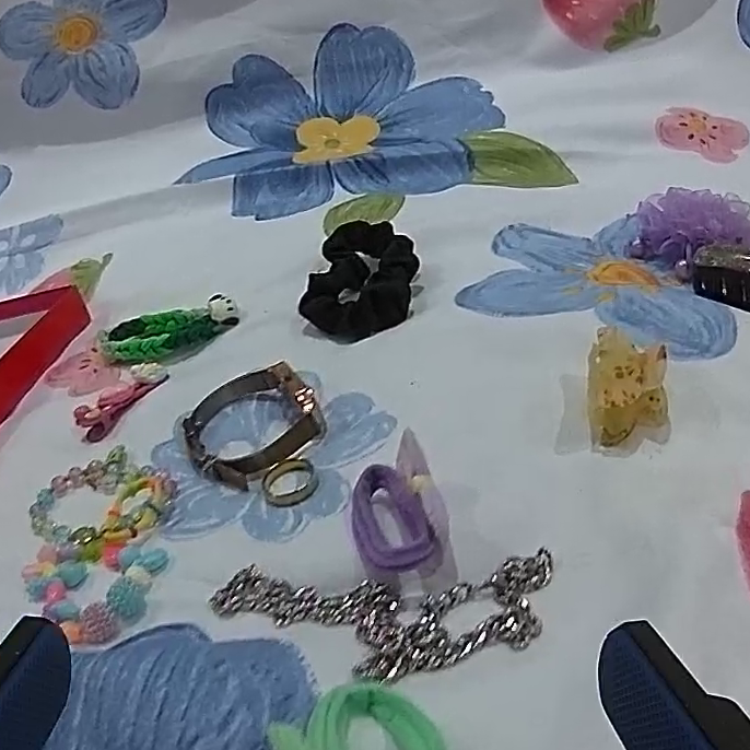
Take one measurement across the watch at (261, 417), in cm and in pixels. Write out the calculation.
True size ≈ 6.0 cm
Edge pixels: (194, 464), (308, 385)
Size in the image = sqrt((308 - 194)^2 + (464 - 385)^2) = 139 px
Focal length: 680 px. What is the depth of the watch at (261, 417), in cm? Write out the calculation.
Depth = focal length * true size / size in the image = 680 * 6.0 / 139 = 29.4 cm
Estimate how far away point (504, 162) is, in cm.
46.2
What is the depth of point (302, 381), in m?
0.29
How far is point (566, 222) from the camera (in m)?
0.39
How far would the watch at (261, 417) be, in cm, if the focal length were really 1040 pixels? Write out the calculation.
Depth = focal length * true size / size in the image = 1040 * 6.0 / 139 = 44.9 cm
